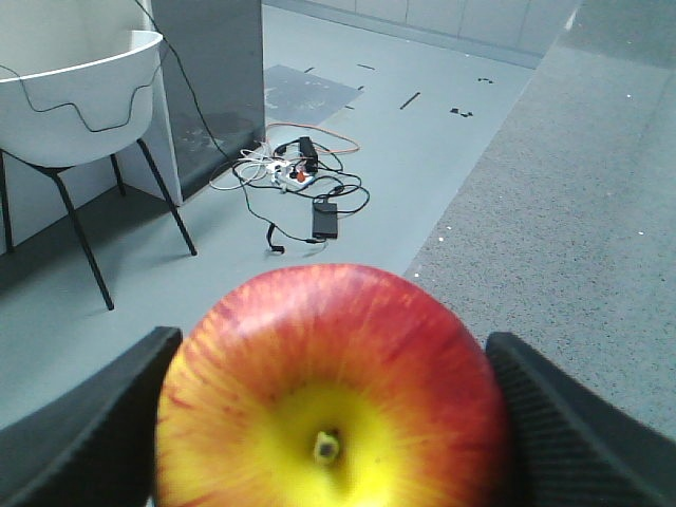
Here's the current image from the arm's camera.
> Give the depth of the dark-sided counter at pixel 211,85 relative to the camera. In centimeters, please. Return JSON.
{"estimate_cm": 209.6}
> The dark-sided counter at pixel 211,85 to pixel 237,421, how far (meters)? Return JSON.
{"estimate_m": 2.158}
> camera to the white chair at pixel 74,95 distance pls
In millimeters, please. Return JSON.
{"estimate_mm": 1357}
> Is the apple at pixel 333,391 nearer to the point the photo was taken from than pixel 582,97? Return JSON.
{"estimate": true}
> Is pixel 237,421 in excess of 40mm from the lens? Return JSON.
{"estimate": true}
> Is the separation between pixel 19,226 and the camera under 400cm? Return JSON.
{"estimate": true}
